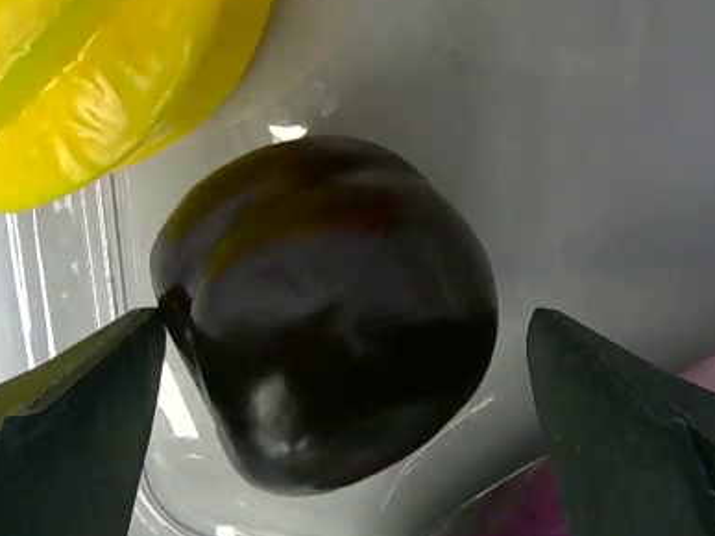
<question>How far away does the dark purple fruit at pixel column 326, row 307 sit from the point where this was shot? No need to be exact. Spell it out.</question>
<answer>One hundred fourteen millimetres</answer>
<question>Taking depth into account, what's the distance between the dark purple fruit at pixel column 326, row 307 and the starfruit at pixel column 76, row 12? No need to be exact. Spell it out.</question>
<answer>Sixty-seven millimetres</answer>
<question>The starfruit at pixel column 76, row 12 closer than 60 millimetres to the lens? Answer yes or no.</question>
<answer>No</answer>
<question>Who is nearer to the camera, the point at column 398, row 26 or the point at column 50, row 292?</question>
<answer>The point at column 398, row 26</answer>
